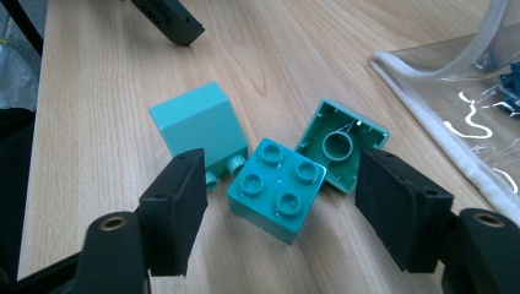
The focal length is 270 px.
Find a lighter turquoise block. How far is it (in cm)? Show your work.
Pixel: (195, 120)
Endpoints: (183, 94), (223, 174)
Span in the image = sqrt((223 - 183)**2 + (174 - 94)**2) = 89 px
Real span ~ 4.0 cm
Distance = focal length * real span / span in the image = 270 * 4.0 / 89 = 12.1 cm
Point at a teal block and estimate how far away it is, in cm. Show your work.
Pixel: (274, 189)
Endpoints: (256, 224), (292, 152)
Span in the image = sqrt((292 - 256)**2 + (224 - 152)**2) = 80 px
Real span ~ 3.4 cm
Distance = focal length * real span / span in the image = 270 * 3.4 / 80 = 11.5 cm
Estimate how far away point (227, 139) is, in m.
0.117
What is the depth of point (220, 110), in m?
0.114
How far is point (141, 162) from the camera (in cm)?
13.2
